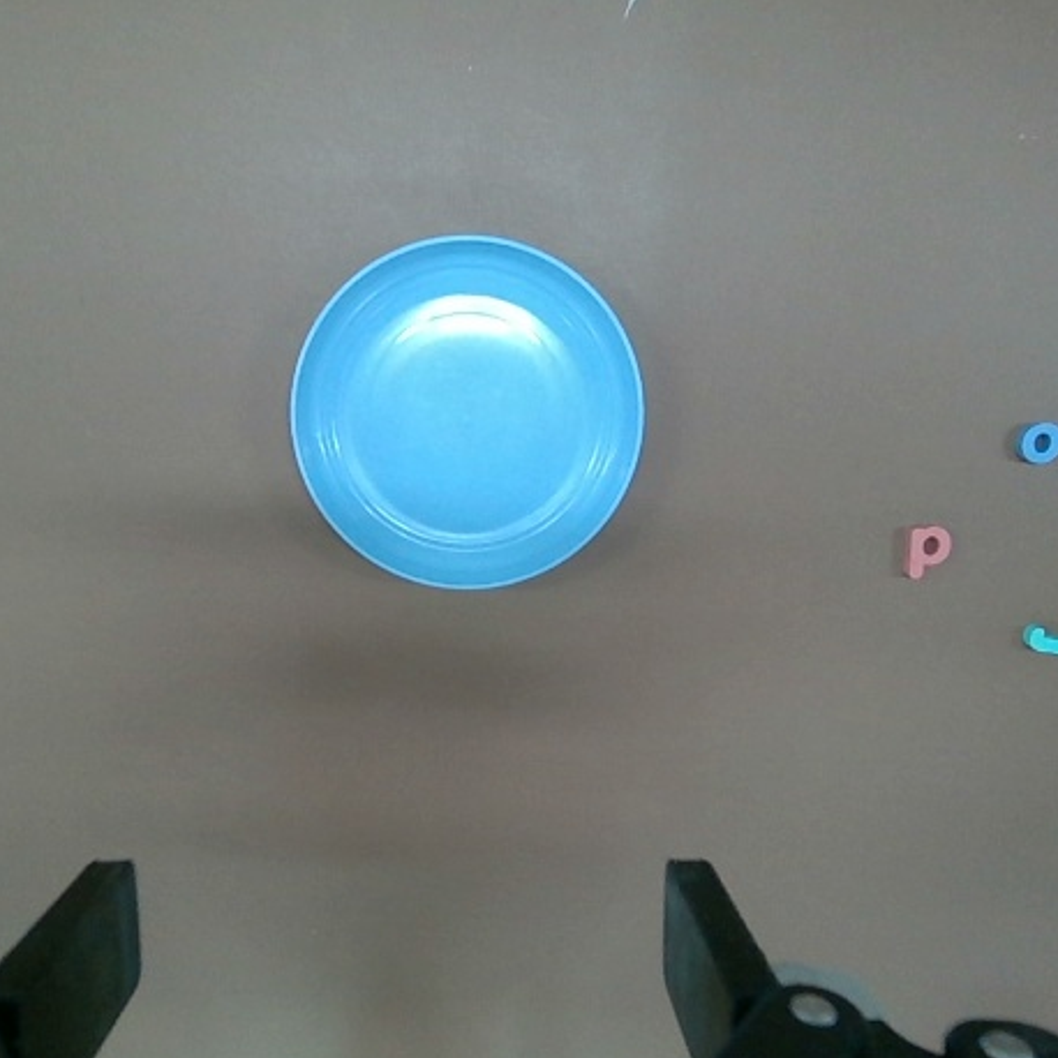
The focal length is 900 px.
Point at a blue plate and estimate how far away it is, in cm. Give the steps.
Pixel: (465, 410)
Edges: (292, 412), (643, 412)
Size in the image = 643 − 292 = 351 px
Physical size ≈ 19.7 cm
Depth = focal length × physical size / size in the image = 900 × 19.7 / 351 = 50.5 cm
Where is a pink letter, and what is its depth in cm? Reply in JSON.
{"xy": [927, 548], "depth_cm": 54.8}
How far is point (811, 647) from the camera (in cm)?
55.9
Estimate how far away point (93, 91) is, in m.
0.481
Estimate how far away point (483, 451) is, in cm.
52.4
